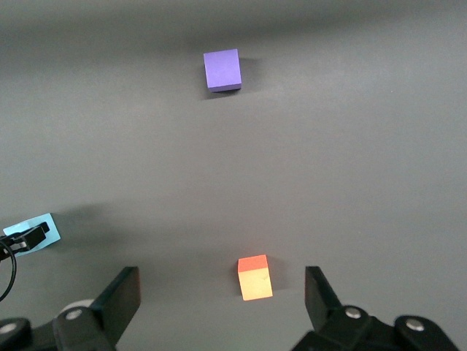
Prompt: What width must the gripper clear to close on the orange block seen at [253, 270]?
Response: 5.9 cm

Prompt: Let's figure out how wide the purple block seen at [221, 63] is.
Response: 6.2 cm

Prompt: Estimate the actual length of the orange block seen at [253, 270].
Response: 8.5 cm

Prompt: In this picture, how far from the camera is the light blue block seen at [52, 235]?
Response: 60.5 cm

